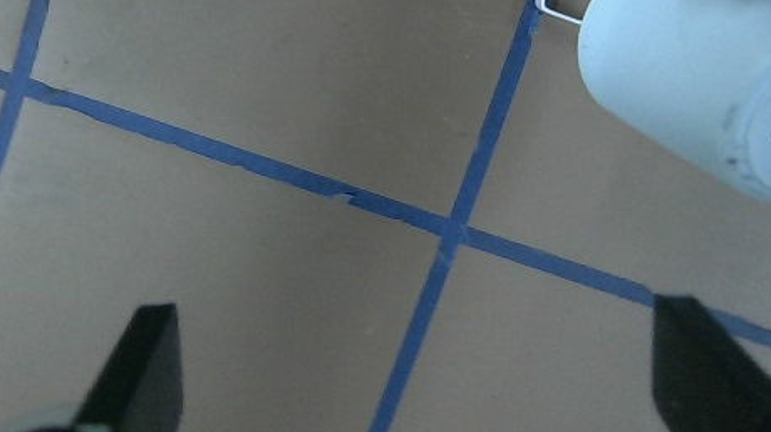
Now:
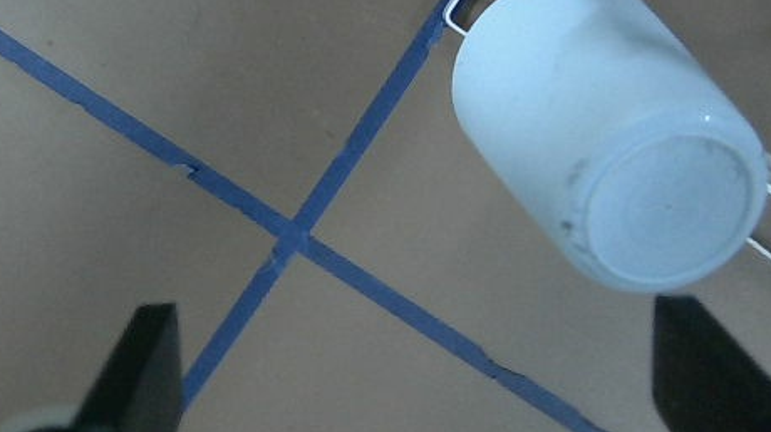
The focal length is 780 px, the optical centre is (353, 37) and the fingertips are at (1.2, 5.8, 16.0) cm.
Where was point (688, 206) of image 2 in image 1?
out of view
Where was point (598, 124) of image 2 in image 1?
[737, 73]
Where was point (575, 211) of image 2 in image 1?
[737, 148]
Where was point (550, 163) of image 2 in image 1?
[703, 114]
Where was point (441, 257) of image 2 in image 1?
[589, 215]
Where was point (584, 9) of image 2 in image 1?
out of view
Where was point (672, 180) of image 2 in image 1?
out of view
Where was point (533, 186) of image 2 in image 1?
[693, 137]
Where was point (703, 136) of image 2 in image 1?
out of view
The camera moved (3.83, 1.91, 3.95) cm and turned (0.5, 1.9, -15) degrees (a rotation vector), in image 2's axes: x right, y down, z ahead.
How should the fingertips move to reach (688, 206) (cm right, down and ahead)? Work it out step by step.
In image 1: out of view, so can't triangulate
Depth by eye ≈ 20.0 cm
Right of the camera = (x − centre x) × depth / focal length = (688 − 353) × 20.0 / 780 = 8.6 cm
Down from the camera = (y − centre y) × depth / focal length = (206 − 37) × 20.0 / 780 = 4.3 cm
Offset = (right, down, depth) − fingertips = (8.6, 4.3, 20.0) − (1.2, 5.8, 16.0) = (7.4, -1.5, 4.0) cm
Would closing now pinch that exact spot? no
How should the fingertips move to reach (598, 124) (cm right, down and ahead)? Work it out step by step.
In image 1: (737, 73)
Lens distortion: small
Without the rotation = (737, 73) rotated by (-0.5, -1.9, 15) degrees = (683, 173)
Shift in x = 683 − 598 = 85 px
Pixels from centre = 683 − 353 = 330 px
Depth = (focal length × move right − pixels from centre × move ahead) / shift = (780 × 3.83 − 330 × 3.95) / 85 = (2987.4 − 1303.5) / 85 = 1683.9 / 85 = 19.8 cm
Right of the camera = (x − centre x) × depth / focal length = (598 − 353) × 19.8 / 780 = 6.2 cm
Down from the camera = (y − centre y) × depth / focal length = (124 − 37) × 19.8 / 780 = 2.2 cm
Offset = (right, down, depth) − fingertips = (6.2, 2.2, 19.8) − (1.2, 5.8, 16.0) = (5.0, -3.6, 3.8) cm
Would closing now pinch that exact spot? no
